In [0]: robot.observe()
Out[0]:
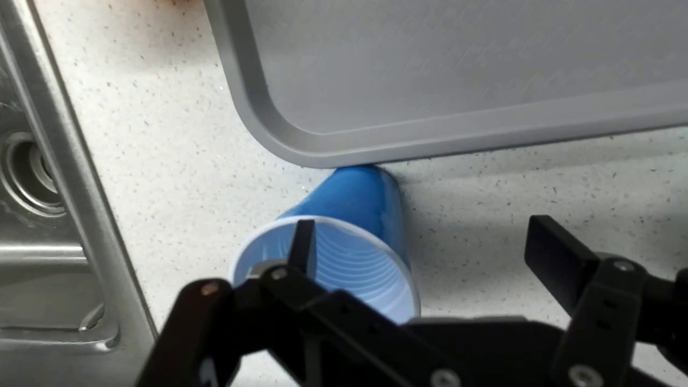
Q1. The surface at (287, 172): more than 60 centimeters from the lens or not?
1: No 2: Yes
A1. 1: No

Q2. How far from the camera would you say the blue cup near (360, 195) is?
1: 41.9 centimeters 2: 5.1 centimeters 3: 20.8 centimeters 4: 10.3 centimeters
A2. 3: 20.8 centimeters

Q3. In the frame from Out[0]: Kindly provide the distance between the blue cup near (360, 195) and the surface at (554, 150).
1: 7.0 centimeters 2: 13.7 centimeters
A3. 2: 13.7 centimeters

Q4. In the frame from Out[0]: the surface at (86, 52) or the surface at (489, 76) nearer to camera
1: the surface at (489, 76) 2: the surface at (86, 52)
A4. 1: the surface at (489, 76)

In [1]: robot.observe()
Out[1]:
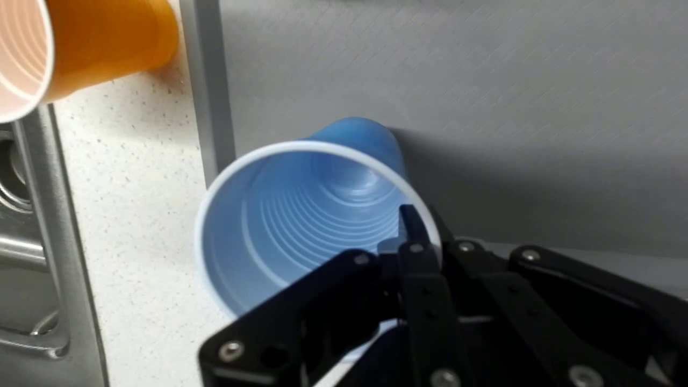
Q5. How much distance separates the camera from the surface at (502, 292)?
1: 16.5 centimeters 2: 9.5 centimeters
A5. 2: 9.5 centimeters

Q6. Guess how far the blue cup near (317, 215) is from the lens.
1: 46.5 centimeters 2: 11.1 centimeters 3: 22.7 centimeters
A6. 3: 22.7 centimeters

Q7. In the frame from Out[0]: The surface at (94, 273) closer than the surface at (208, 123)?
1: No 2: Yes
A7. 1: No

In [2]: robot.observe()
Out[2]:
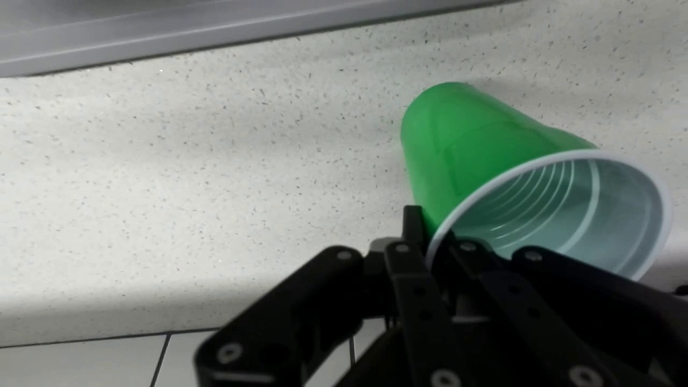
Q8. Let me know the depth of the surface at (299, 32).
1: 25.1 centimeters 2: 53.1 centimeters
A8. 1: 25.1 centimeters

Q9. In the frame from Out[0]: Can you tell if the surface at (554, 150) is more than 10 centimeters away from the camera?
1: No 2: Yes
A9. 2: Yes

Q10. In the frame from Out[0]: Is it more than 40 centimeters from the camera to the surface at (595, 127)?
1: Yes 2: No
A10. 2: No

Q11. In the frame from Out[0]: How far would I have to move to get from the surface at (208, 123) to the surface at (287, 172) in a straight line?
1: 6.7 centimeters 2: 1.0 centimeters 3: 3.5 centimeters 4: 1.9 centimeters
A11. 1: 6.7 centimeters

